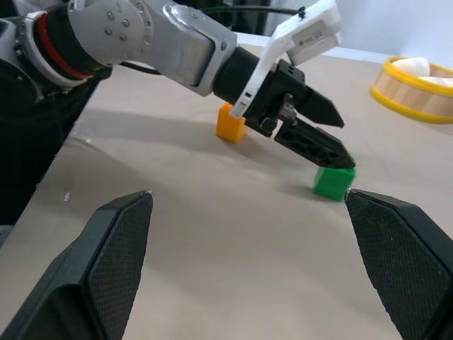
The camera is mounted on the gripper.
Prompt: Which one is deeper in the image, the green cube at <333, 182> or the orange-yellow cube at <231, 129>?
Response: When the orange-yellow cube at <231, 129> and the green cube at <333, 182> are compared by camera distance, the farther is the orange-yellow cube.

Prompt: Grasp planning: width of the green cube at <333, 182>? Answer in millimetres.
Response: The green cube at <333, 182> is roughly 35 mm across.

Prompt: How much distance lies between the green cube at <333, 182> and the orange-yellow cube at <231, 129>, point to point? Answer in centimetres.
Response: As the crow flies, the green cube at <333, 182> to the orange-yellow cube at <231, 129> is 12.3 cm.

